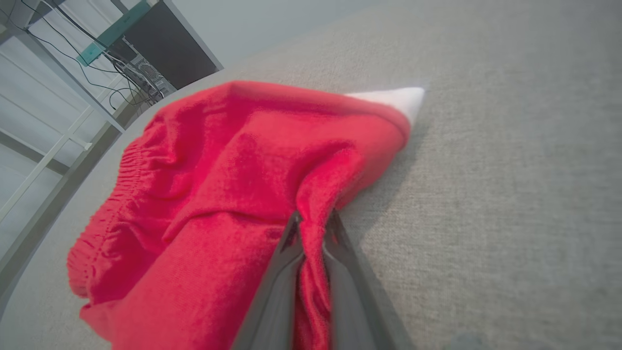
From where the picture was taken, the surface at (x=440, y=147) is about 123 mm away.
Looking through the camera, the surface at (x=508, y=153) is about 105 mm away.
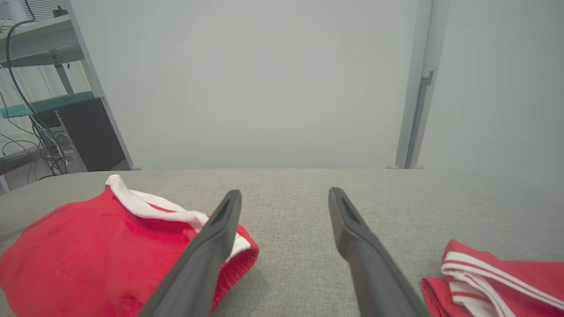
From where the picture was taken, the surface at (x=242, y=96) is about 645 mm away.
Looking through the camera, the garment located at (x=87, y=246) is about 217 mm away.
